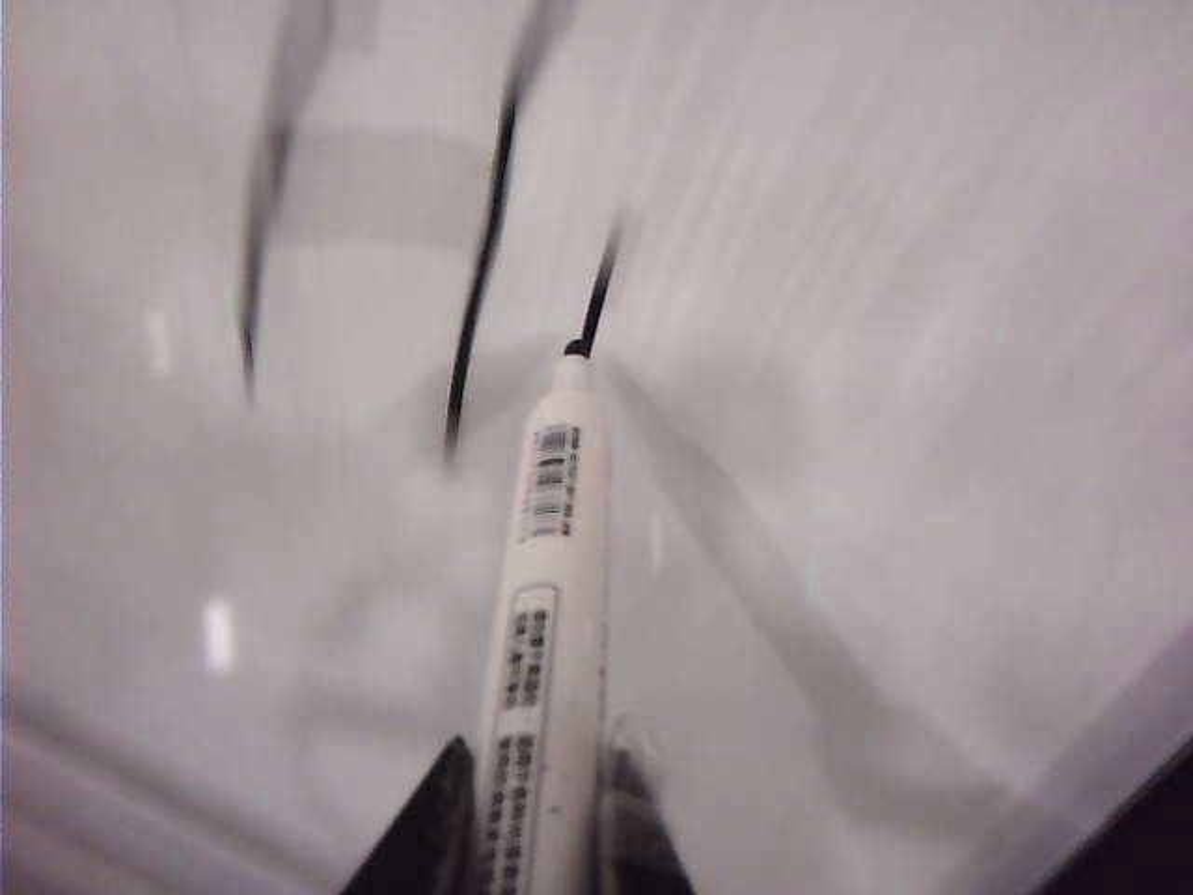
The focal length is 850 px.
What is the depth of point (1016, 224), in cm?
14.4
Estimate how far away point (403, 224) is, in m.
0.173
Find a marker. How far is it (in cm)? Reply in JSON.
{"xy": [547, 616], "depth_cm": 10.7}
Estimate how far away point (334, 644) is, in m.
0.235
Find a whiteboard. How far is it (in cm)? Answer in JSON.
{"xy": [934, 282], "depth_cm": 15.2}
